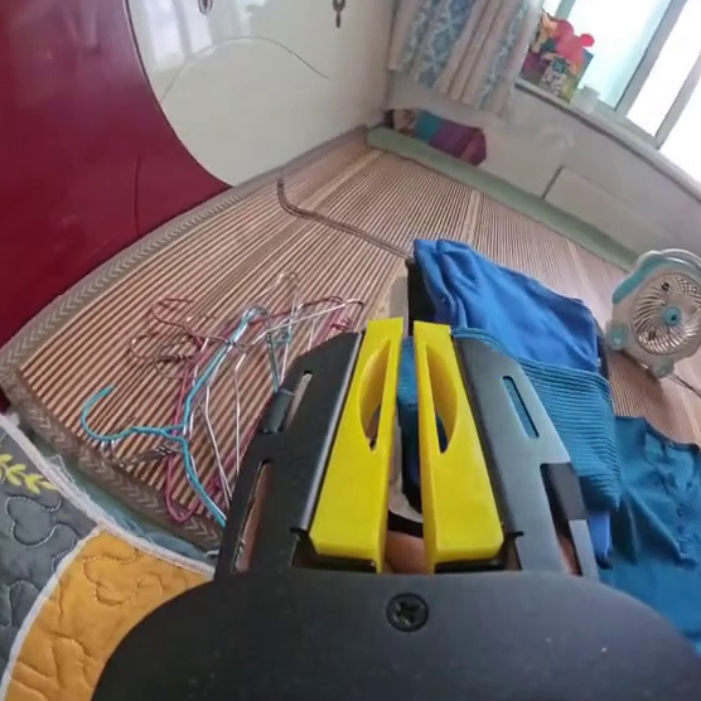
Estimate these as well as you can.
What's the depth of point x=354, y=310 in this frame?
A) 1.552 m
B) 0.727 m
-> B) 0.727 m
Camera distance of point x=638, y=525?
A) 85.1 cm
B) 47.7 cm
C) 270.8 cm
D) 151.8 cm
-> B) 47.7 cm
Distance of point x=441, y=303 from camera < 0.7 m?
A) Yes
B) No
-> A) Yes
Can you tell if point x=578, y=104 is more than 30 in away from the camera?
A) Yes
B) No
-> A) Yes
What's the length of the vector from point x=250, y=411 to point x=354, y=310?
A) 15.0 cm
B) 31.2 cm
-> B) 31.2 cm
